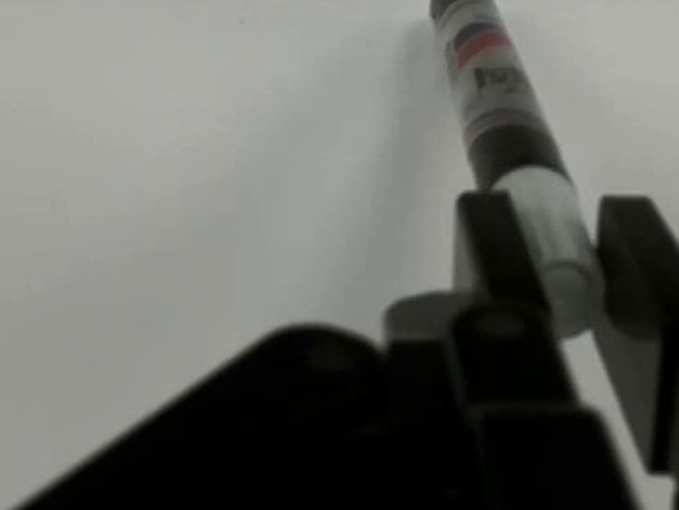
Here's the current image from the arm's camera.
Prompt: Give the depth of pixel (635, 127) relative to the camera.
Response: 12.0 inches.

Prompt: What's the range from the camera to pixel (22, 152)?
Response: It's about 11.7 inches away.

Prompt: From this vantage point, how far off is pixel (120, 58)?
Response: It's roughly 11.9 inches from the lens.

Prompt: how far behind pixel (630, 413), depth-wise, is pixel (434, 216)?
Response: by 5.7 inches

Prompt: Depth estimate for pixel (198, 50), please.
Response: Approximately 11.9 inches.

